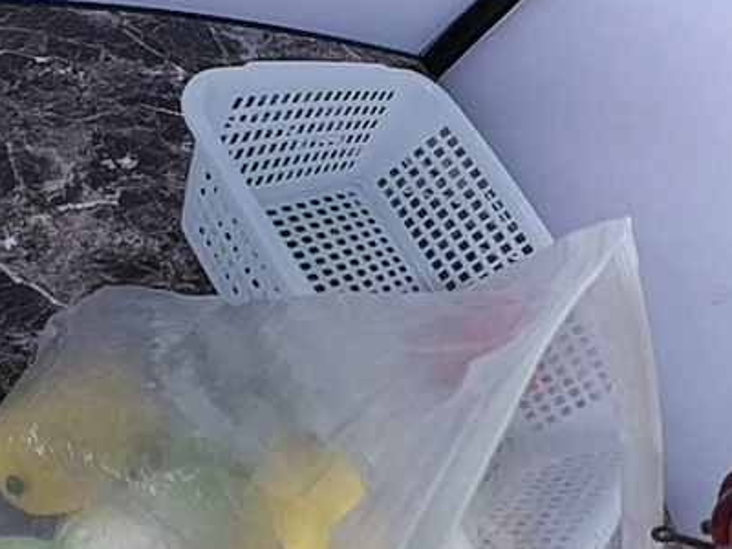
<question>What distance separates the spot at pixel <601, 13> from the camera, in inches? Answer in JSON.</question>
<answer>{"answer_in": 27.1}</answer>
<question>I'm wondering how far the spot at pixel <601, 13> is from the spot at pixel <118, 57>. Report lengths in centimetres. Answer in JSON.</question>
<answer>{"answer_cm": 55.5}</answer>
